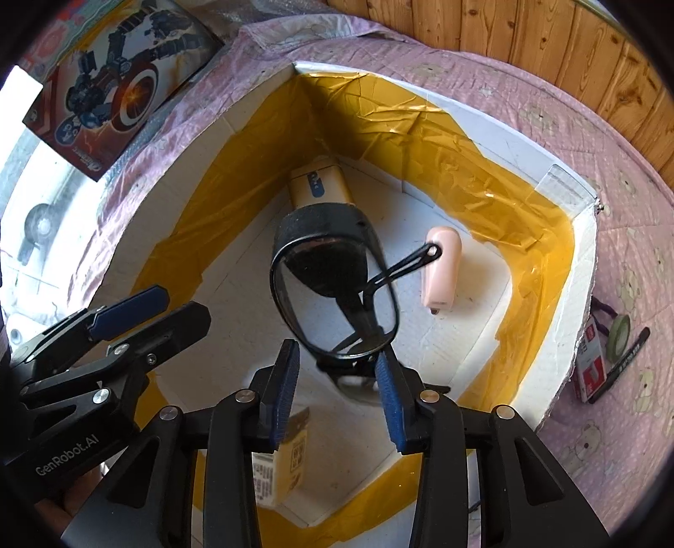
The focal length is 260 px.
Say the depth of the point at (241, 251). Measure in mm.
The camera is 239 mm from the point at (241, 251).
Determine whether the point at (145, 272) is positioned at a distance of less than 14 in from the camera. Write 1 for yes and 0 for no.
1
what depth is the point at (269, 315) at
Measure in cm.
Looks like 22.0 cm.
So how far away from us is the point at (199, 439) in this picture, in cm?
I'd estimate 6.1 cm.
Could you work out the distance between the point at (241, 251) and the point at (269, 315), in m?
Approximately 0.070 m.
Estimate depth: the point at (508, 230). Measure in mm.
It's about 159 mm away.
